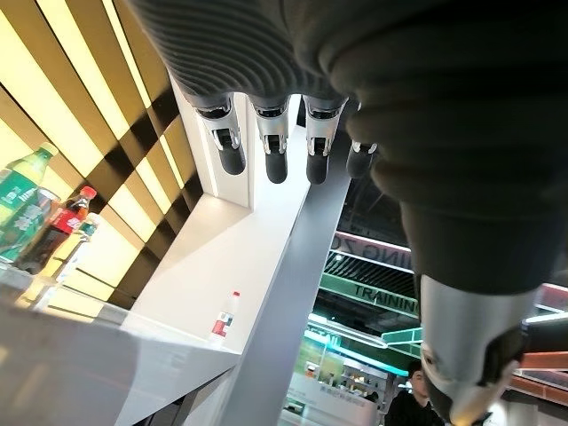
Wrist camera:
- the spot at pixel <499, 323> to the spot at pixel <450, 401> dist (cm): 4.3
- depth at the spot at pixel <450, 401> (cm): 9.2
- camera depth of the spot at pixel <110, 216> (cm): 85.1
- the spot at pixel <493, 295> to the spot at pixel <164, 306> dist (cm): 110.0
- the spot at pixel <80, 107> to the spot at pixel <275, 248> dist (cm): 76.6
